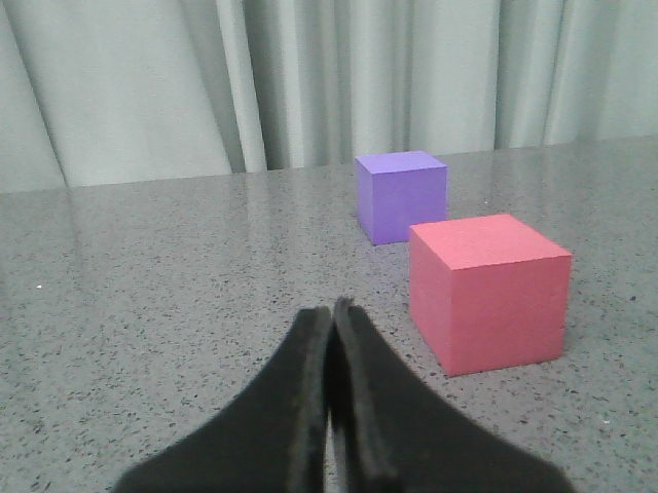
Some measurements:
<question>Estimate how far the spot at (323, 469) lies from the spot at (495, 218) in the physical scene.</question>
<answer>22.8 centimeters</answer>
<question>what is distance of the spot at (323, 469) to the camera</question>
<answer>7.8 centimeters</answer>
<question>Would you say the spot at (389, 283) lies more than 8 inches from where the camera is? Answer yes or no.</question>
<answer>yes</answer>
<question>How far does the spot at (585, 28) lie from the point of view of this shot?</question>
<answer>64.3 centimeters</answer>
